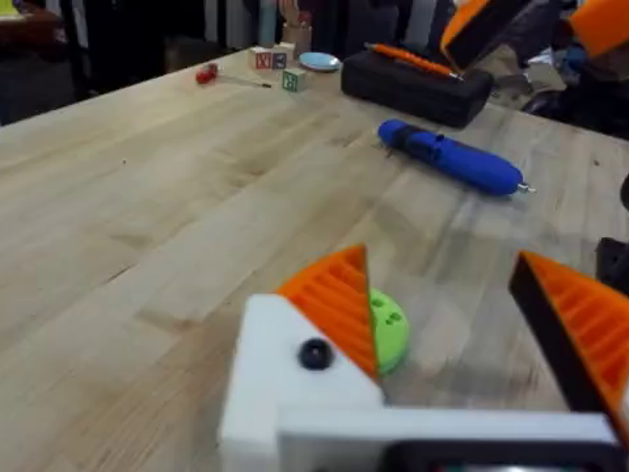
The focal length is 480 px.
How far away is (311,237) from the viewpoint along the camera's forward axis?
0.483 meters

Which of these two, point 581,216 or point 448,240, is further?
point 581,216

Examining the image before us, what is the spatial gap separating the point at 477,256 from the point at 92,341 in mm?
364

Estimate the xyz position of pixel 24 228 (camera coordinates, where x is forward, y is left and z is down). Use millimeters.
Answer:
(444, 266, -7)

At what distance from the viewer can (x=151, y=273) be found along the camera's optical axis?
1.362 ft

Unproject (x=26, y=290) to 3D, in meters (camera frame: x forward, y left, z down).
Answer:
(0.384, 0.228, 0.043)

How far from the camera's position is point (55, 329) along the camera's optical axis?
355 mm

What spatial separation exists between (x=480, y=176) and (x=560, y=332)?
48.9cm

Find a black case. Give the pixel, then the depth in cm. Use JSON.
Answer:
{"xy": [414, 79], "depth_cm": 76.5}

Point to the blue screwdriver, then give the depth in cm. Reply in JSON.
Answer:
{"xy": [454, 156], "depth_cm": 60.1}

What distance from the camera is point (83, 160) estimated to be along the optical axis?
0.557 metres

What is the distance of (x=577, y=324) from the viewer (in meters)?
0.123

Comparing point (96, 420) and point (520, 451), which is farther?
point (96, 420)

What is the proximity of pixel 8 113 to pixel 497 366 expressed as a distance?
2.887 metres

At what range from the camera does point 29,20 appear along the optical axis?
4.350 feet

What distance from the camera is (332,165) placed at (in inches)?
24.31

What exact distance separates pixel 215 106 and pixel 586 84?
5.111ft

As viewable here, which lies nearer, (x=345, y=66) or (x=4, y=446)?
(x=4, y=446)

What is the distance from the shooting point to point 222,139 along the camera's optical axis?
0.644 m
